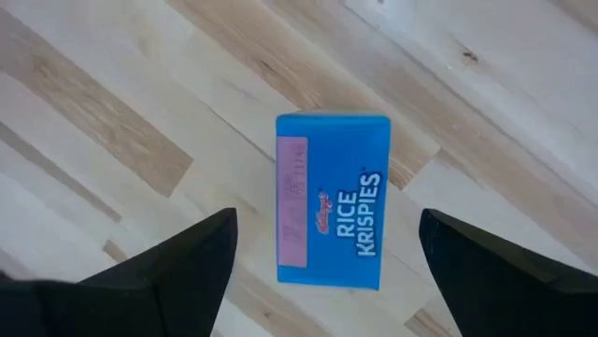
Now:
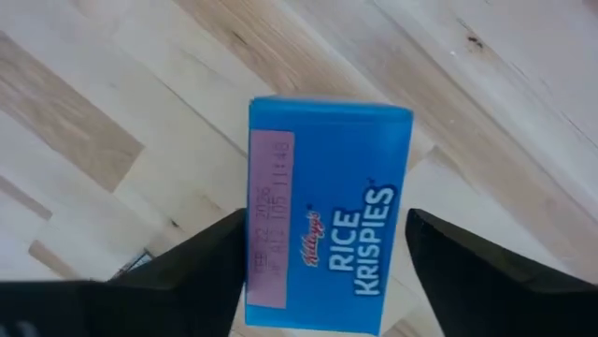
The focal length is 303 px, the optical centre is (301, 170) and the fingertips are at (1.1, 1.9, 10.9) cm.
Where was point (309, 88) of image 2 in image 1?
[327, 104]
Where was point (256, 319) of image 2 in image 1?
[285, 277]
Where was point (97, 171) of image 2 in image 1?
[156, 181]
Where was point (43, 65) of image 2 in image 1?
[117, 98]
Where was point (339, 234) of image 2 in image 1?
[342, 209]
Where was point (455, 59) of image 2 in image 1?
[453, 72]
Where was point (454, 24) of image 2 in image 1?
[449, 43]
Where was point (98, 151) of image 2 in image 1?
[158, 164]
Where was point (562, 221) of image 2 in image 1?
[572, 214]
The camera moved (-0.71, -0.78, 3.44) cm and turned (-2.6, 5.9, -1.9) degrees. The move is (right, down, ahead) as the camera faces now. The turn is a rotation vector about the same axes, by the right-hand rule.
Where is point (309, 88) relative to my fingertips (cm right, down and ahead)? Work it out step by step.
In image 1: (327, 104)
Lens distortion: small
With the camera's turn undone = (327, 104) rotated by (2.6, -5.9, 1.9) degrees = (298, 90)
Shift in x = 298 - 309 = -11 px
Pixels from centre = 298 - 301 = -3 px
Depth = (focal length · move right - pixels from centre · move ahead) / shift = (303 · (-0.71) - (-3) · 3.44) / (-11) = (-215.13 - (-10.32)) / (-11) = -204.81 / (-11) = 18.6 cm
Right of the camera = (x - centre x) · depth / focal length = (309 - 301) · 18.6 / 303 = 0.5 cm
Down from the camera = (y - centre y) · depth / focal length = (88 - 170) · 18.6 / 303 = -5.0 cm
Offset = (right, down, depth) - fingertips = (0.5, -5.0, 18.6) - (1.1, 1.9, 10.9) = (-0.6, -6.9, 7.7) cm
Between the fingers? no
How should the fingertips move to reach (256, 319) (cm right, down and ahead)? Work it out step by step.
In image 1: (285, 277)
Lens distortion: small
With the camera's turn undone = (285, 277) rotated by (2.6, -5.9, 1.9) degrees = (251, 262)
Shift in y = 262 - 319 = -57 px
Pixels from centre = 262 - 170 = 92 px
Depth = (focal length · move down - pixels from centre · move ahead) / shift = (303 · (-0.78) - 92 · 3.44) / (-57) = (-236.34 - 316.48) / (-57) = -552.82 / (-57) = 9.7 cm
Right of the camera = (x - centre x) · depth / focal length = (256 - 301) · 9.7 / 303 = -1.4 cm
Down from the camera = (y - centre y) · depth / focal length = (319 - 170) · 9.7 / 303 = 4.8 cm
Offset = (right, down, depth) - fingertips = (-1.4, 4.8, 9.7) - (1.1, 1.9, 10.9) = (-2.5, 2.9, -1.2) cm
Between the fingers? no
